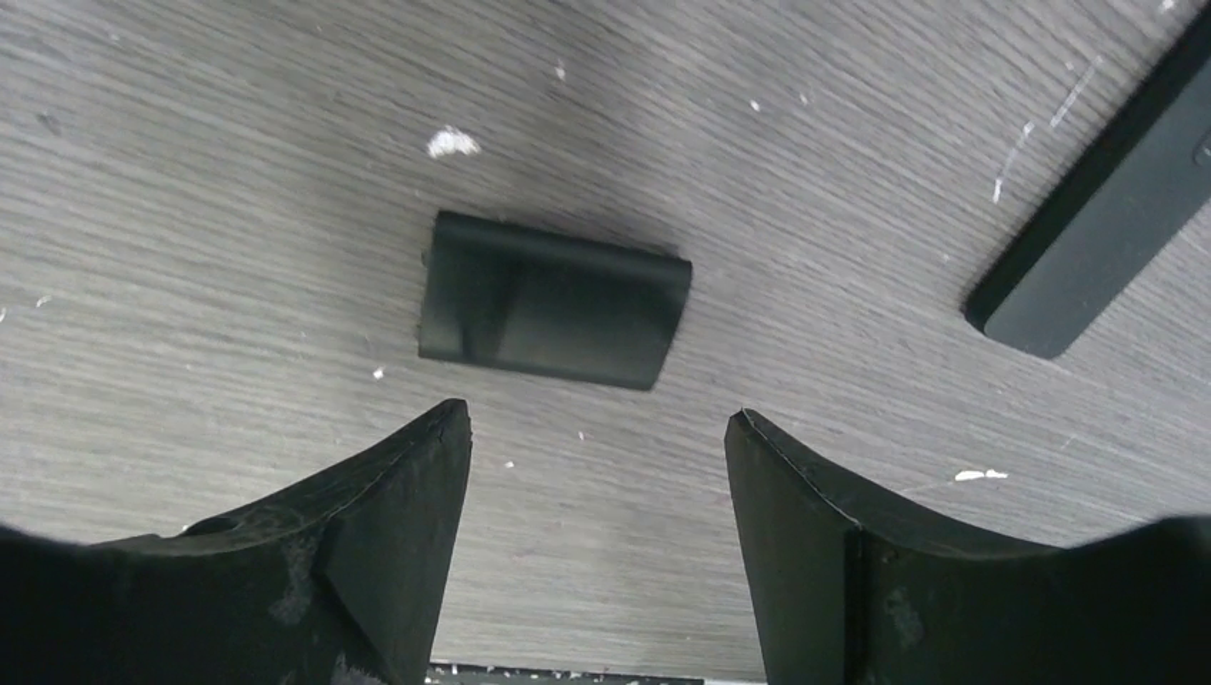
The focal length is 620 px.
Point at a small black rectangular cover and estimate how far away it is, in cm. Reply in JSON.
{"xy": [554, 300], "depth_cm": 15.0}
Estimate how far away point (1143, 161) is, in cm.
15.6
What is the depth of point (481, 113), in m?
0.128
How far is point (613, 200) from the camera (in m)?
0.145
